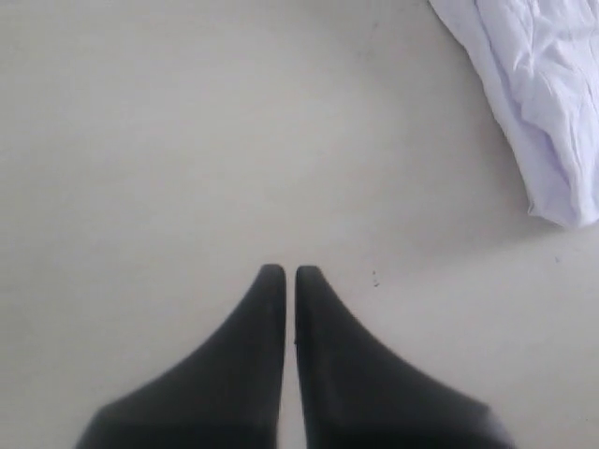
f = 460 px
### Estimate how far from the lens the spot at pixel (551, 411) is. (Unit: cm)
approximately 34.6 centimeters

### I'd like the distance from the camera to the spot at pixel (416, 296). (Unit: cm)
approximately 34.4 centimeters

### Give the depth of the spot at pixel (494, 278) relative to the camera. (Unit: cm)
approximately 36.1 centimeters

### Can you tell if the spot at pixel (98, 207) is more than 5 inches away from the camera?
yep

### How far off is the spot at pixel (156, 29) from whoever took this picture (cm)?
approximately 36.8 centimeters

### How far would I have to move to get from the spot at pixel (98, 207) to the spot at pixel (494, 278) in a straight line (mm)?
approximately 298 millimeters

